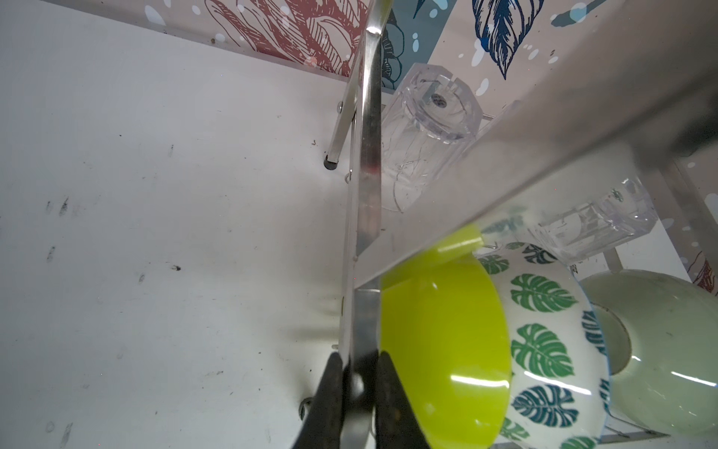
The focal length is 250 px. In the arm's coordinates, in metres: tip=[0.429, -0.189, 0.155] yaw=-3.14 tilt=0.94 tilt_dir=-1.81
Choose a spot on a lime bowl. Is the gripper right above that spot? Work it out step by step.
Lime bowl: at (438, 341)
Going straight down, the gripper lands at: (355, 364)
Error right in the picture ≈ 0.042 m
Error up in the picture ≈ 0.007 m
Picture right, in the arm's axes = (cos(yaw), sin(yaw)) = (cos(-3.14), sin(-3.14)) = (-1.000, -0.002)
Picture up, in the arm's axes = (-sin(yaw), cos(yaw)) = (0.002, -1.000)
Move = error right × picture right + error up × picture up = 0.042 × (-1.000, -0.002) + 0.007 × (0.002, -1.000) = (-0.042, -0.007) m
Goal = tip + move = (0.429, -0.189) + (-0.042, -0.007) = (0.387, -0.196) m
Length of the move = √((-0.042)² + (-0.007)²) = 0.043 m
Lined up (within 0.02 m)? 0.043 ≥ 0.02, so no
